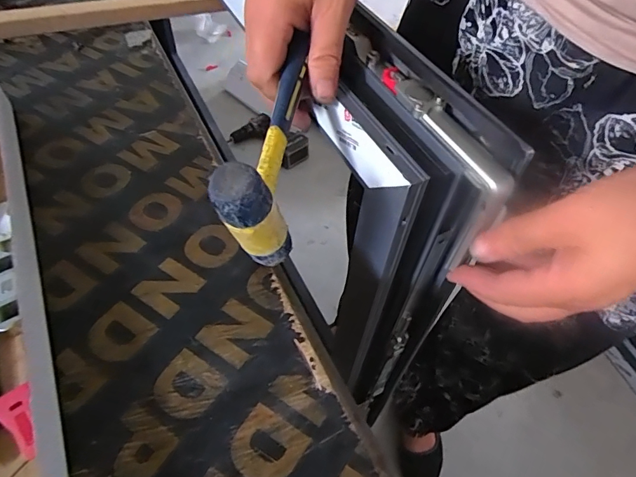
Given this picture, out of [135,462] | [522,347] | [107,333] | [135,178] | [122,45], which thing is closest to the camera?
[135,462]

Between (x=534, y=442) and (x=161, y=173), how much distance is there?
105.4 centimetres

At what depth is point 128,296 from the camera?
0.837 feet

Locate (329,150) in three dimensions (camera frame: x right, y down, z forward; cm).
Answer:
(4.3, -33.5, 161.8)

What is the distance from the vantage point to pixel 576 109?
33.0 cm

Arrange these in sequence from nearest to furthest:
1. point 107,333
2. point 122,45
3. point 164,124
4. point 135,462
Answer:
point 135,462 → point 107,333 → point 164,124 → point 122,45

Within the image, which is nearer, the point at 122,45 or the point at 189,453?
the point at 189,453

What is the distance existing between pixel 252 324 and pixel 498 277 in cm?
15.0

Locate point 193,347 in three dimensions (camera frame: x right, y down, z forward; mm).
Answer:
(-70, 61, 238)

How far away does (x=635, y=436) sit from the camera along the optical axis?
97.1 cm

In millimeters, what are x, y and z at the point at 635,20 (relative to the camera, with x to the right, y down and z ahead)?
(191, -131, 254)

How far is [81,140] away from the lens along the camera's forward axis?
0.341m

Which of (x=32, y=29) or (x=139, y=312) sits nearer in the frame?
(x=139, y=312)

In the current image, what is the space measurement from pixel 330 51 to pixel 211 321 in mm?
189

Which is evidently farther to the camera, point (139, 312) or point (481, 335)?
point (481, 335)

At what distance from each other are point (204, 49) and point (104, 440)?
2115mm

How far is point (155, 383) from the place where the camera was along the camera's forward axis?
0.224m

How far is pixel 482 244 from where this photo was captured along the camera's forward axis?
0.829 ft

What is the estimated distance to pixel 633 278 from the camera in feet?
0.657

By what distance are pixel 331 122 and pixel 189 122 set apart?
128 mm

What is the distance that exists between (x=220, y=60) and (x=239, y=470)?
217.3cm

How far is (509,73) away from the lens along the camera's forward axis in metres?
0.344

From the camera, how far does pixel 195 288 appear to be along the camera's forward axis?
0.854ft
